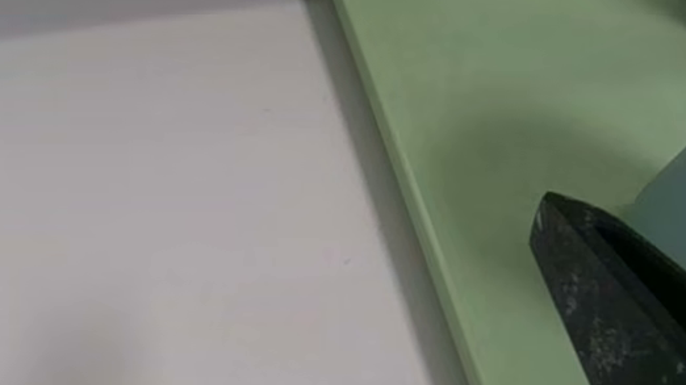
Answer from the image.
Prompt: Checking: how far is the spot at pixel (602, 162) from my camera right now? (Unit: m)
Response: 0.314

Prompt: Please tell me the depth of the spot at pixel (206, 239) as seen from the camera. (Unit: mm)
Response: 265

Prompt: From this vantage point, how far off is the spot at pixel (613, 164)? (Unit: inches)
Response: 12.4

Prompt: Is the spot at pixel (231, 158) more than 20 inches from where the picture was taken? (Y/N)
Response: N

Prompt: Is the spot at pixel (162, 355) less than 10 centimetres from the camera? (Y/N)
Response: N

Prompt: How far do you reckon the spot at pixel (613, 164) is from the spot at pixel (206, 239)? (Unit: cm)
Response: 14.2

